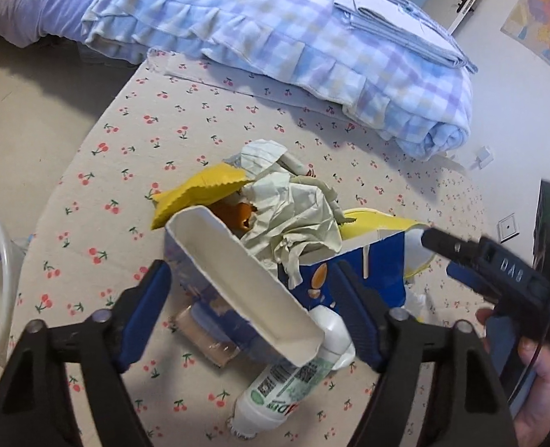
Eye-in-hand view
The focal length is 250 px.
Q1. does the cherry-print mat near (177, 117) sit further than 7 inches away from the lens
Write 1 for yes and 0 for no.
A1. 1

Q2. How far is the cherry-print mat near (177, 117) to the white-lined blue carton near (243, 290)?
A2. It comes to 8.8 inches.

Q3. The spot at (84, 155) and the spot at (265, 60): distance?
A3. About 9.6 inches.

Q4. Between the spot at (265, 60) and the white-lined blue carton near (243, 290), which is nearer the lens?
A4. Looks like the white-lined blue carton near (243, 290).

